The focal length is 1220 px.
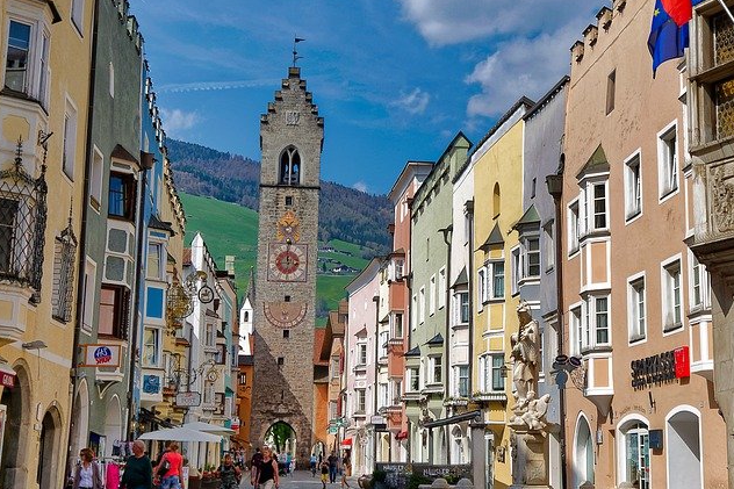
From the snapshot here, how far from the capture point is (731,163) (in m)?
14.8

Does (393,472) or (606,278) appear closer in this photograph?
(606,278)

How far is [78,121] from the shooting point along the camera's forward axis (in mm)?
30730

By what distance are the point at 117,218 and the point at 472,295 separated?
18.5 metres

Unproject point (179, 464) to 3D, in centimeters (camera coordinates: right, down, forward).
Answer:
(-528, 620, 3542)

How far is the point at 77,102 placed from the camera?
30.4 m

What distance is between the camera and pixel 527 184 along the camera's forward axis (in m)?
45.5

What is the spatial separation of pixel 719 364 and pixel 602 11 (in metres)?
21.9

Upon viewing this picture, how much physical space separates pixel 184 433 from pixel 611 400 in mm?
12787

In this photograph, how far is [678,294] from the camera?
2810cm

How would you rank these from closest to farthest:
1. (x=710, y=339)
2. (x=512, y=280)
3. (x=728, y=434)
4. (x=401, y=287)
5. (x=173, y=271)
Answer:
(x=728, y=434)
(x=710, y=339)
(x=512, y=280)
(x=173, y=271)
(x=401, y=287)

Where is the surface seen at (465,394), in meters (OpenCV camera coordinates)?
(4.14, 6.27, 51.45)

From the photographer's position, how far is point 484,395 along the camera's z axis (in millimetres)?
46942

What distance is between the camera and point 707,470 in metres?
26.1

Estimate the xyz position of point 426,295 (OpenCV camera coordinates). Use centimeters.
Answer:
(321, 271, 6532)

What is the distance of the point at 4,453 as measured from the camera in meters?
26.7

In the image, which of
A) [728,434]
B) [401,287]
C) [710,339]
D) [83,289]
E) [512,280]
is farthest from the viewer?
[401,287]

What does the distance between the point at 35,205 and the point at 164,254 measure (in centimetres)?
2521

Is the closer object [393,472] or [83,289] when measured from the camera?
[83,289]

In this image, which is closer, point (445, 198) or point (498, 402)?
point (498, 402)

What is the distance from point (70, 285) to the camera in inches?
1173

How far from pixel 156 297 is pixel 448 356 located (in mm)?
14148

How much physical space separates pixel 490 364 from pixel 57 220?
23153 millimetres
